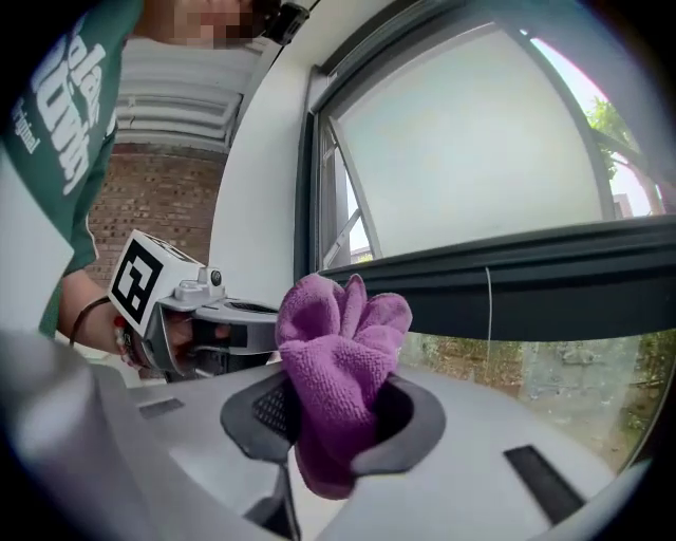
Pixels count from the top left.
1. dist point (310, 171) to the cloth located at (338, 370)? I need it in centimeters. Tell me briefly.
Straight line: 58.8cm.
2. what is distance of the cloth located at (338, 370) to the camera
I need it in centimeters. Tell me briefly.
I'd estimate 6.1cm.
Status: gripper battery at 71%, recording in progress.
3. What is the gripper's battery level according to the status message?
71%
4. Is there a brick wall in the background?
Yes, a brick wall can be seen in the background on the left.
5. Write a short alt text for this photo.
A gripper holds a bunched purple cloth near a window while a person in a green shirt holds another device.
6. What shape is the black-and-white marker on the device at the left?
Square
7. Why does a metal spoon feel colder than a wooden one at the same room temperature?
Metal conducts heat away from your hand faster than wood does.
